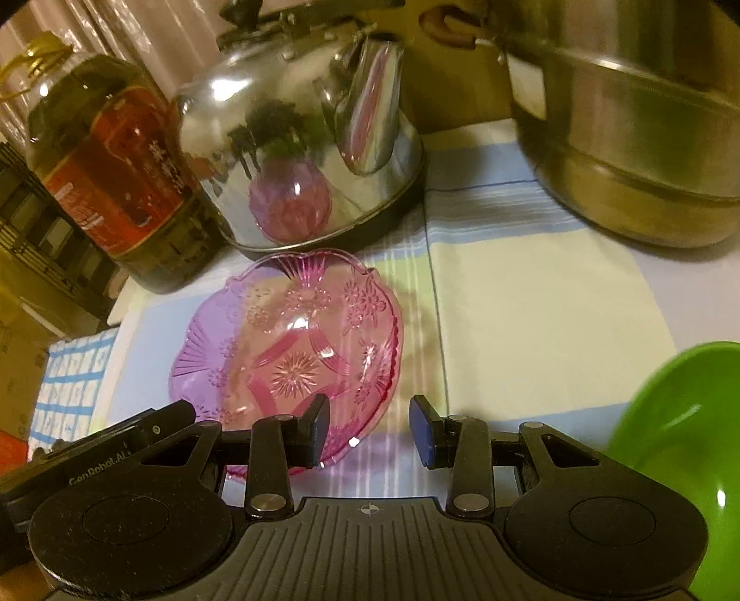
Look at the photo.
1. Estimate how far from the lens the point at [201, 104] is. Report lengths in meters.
0.216
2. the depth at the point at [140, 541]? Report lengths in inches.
1.5
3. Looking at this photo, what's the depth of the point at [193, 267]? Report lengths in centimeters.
36.0
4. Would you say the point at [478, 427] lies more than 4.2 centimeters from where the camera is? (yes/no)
yes
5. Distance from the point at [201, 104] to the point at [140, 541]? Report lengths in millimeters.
291
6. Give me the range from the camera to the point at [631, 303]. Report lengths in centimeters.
19.8
